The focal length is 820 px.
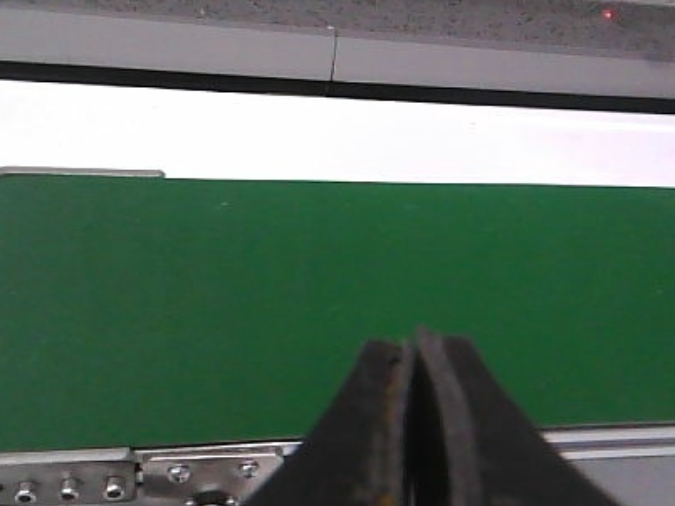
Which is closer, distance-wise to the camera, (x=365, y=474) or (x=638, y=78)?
(x=365, y=474)

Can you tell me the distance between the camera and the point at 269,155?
54.5cm

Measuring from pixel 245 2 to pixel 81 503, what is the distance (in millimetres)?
347

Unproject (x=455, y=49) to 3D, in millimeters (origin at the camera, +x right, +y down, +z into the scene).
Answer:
(86, -148, 586)

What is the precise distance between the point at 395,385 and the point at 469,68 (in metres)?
0.53

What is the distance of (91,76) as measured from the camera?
23.12 inches

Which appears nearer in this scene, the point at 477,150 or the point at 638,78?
the point at 477,150

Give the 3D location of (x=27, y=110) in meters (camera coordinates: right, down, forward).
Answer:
(-0.200, -0.093, 0.553)

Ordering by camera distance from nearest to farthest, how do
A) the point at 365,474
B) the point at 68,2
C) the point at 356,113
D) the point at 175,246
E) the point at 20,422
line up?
1. the point at 365,474
2. the point at 20,422
3. the point at 175,246
4. the point at 68,2
5. the point at 356,113

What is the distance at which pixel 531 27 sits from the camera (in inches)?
22.24

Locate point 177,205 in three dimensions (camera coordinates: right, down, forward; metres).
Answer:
(-0.075, -0.023, 0.397)

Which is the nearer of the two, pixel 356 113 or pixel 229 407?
pixel 229 407

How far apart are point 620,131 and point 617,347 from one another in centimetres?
29.9

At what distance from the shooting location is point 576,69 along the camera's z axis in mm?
606

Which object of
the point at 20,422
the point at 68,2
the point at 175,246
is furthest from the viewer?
the point at 68,2

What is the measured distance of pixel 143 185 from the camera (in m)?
0.41

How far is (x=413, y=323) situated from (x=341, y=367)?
40 mm

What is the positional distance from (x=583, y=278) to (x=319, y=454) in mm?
324

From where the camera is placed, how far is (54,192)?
39.5 centimetres

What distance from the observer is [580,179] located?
0.56 metres

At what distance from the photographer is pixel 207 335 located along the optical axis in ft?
1.12

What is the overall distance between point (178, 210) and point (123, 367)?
92mm

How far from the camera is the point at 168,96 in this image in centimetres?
58.1
